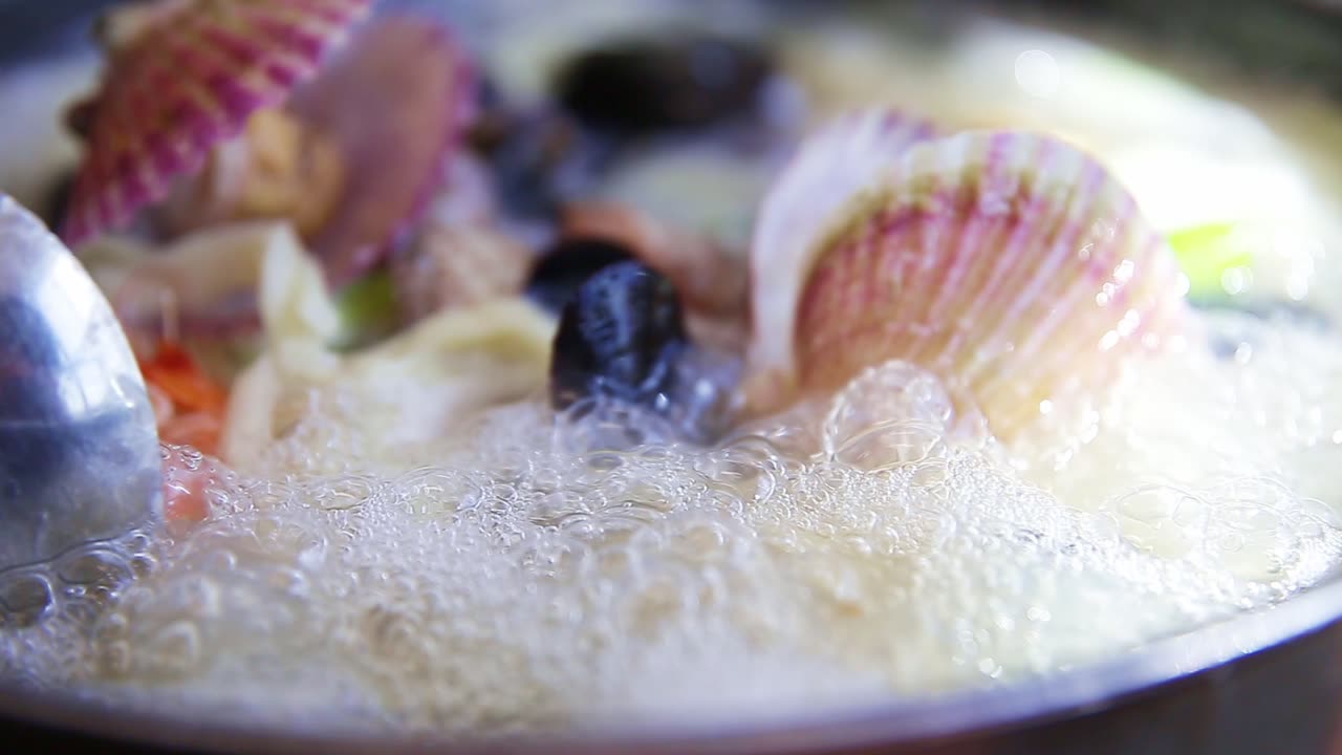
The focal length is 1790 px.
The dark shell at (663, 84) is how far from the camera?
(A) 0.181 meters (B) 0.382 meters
(B)

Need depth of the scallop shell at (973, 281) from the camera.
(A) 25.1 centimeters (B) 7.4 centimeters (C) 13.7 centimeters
(A)

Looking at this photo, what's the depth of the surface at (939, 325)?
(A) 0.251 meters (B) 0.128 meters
(A)

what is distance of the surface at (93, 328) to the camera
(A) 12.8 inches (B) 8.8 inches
(B)

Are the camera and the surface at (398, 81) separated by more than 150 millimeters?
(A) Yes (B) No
(A)

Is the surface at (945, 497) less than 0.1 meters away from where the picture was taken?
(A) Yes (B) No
(B)

